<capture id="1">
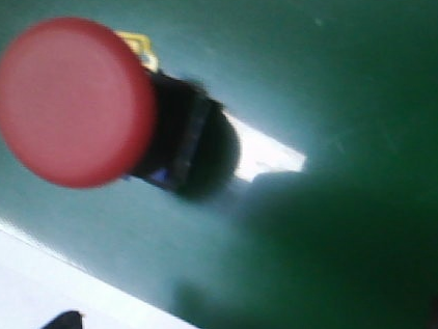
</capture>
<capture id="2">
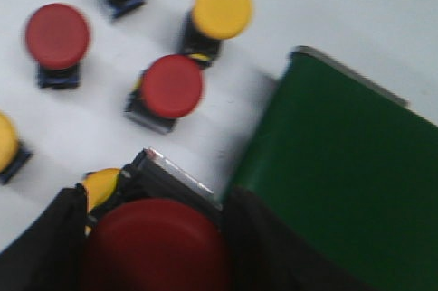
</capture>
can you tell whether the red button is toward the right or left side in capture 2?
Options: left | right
left
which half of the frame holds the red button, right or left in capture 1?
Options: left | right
left
